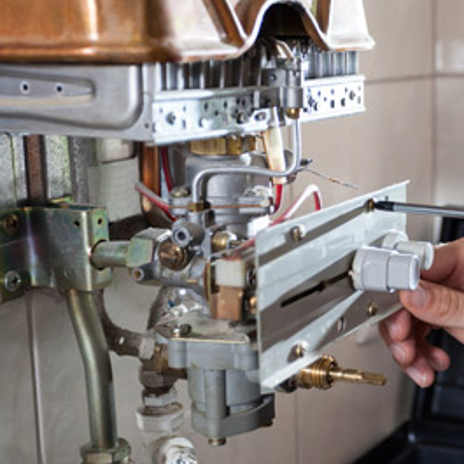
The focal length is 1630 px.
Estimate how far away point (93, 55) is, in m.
0.71
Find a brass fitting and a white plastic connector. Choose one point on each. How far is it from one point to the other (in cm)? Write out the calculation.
Brass fitting: pixel (335, 375), depth ≈ 85.1 cm
White plastic connector: pixel (384, 270), depth ≈ 83.3 cm
Gap across the image ≈ 6.1 cm
Depth gap = 85.1 − 83.3 = 1.8 cm
Total distance = √(gap across the image² + depth gap²) = √(6.1² + 1.8²) = 6.4 cm
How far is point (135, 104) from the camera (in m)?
0.73
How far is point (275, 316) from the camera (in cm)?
77.3
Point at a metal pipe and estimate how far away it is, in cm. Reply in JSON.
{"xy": [95, 368], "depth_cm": 90.8}
